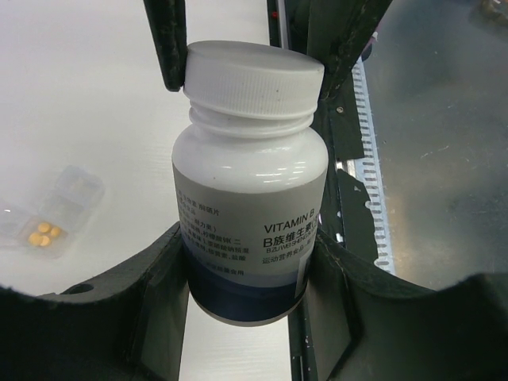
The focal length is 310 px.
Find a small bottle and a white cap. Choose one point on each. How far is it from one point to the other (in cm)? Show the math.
Small bottle: pixel (251, 162), depth ≈ 8.3 cm
White cap: pixel (246, 79), depth ≈ 7.2 cm
Offset in the image plane ≈ 1.8 cm
Depth offset = 8.3 - 7.2 = 1.1 cm
Straight-line distance = sqrt(offset in the image plane^2 + depth offset^2) = sqrt(1.8^2 + 1.1^2) = 2.1 cm
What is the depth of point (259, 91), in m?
0.074
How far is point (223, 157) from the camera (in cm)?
8.3
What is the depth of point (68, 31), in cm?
36.9
